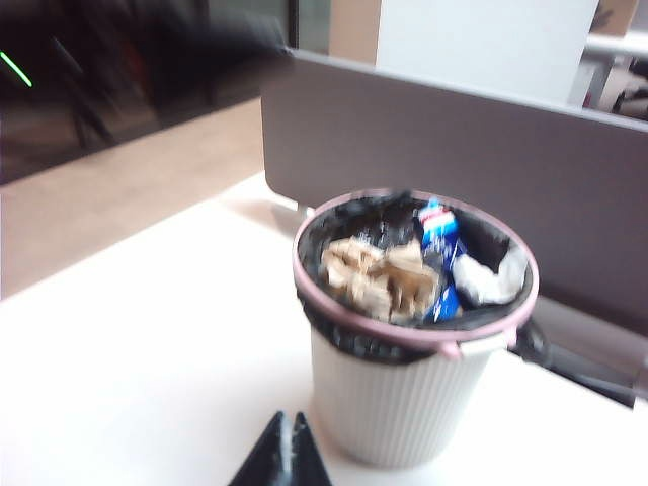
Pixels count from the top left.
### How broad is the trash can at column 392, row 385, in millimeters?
Something like 222 mm.

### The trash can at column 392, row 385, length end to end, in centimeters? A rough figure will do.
Roughly 32 cm.

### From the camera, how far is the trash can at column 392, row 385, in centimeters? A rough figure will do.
Close to 43 cm.

